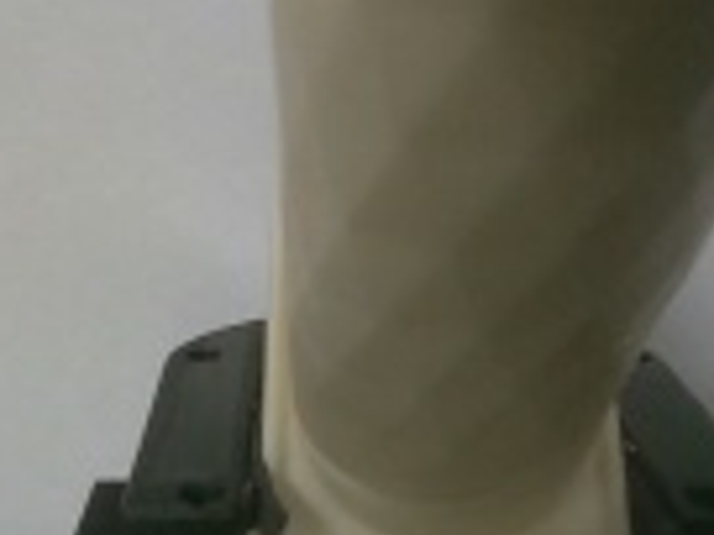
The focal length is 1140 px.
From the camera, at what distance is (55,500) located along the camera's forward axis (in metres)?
0.201

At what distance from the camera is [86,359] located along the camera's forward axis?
0.214 m

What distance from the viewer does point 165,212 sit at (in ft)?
0.747

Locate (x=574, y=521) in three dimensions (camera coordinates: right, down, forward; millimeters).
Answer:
(16, 18, 82)

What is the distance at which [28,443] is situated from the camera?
206 millimetres

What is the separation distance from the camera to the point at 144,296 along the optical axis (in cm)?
21.9

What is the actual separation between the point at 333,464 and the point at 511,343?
0.95 inches

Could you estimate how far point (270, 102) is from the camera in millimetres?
238

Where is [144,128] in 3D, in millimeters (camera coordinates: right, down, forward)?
(-44, -29, 237)

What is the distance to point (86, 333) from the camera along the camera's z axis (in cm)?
21.6

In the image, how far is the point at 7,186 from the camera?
23.3 centimetres

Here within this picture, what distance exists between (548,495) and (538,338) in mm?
23

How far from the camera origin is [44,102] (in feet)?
0.794

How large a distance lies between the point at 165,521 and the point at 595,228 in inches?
1.57

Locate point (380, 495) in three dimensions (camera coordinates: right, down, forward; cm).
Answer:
(0.2, 1.6, 8.0)
